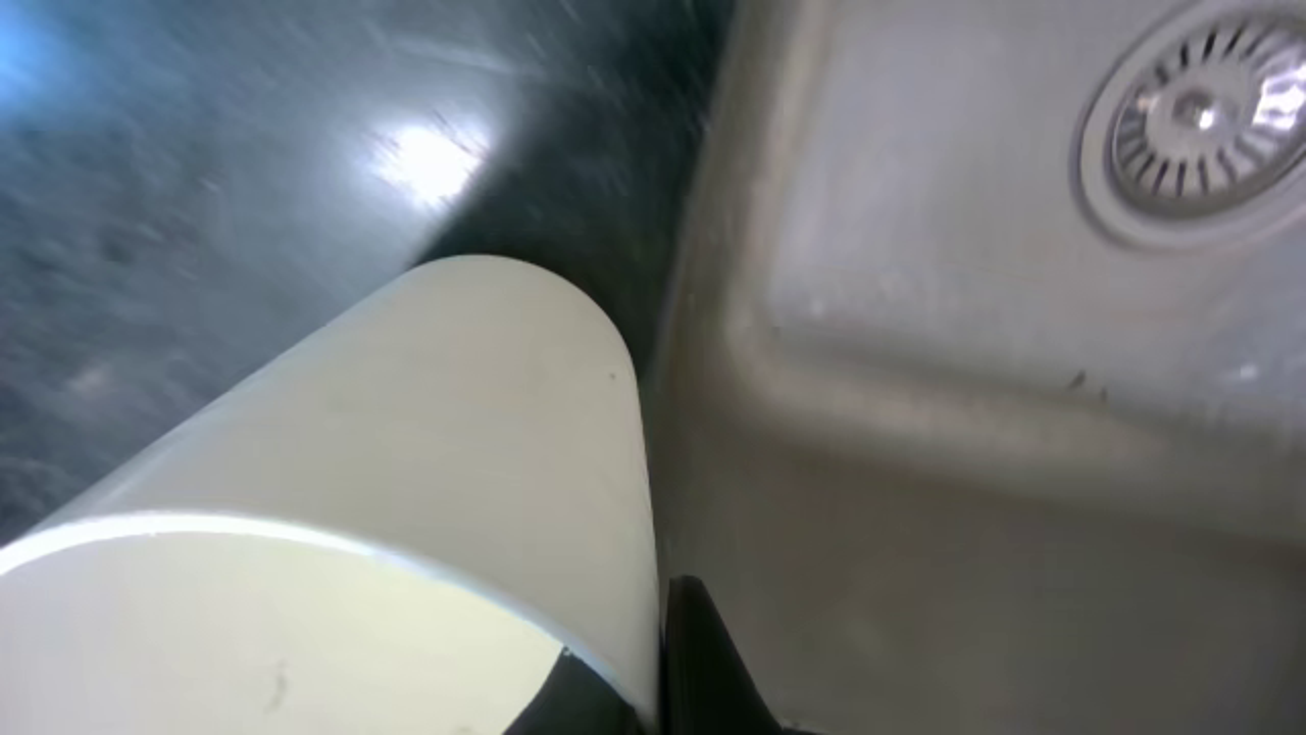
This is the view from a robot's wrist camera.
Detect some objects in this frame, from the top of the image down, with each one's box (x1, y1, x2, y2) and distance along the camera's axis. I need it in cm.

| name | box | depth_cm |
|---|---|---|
| stainless steel sink | [647, 0, 1306, 735] | 34.9 |
| metal sink strainer | [1082, 8, 1306, 249] | 27.6 |

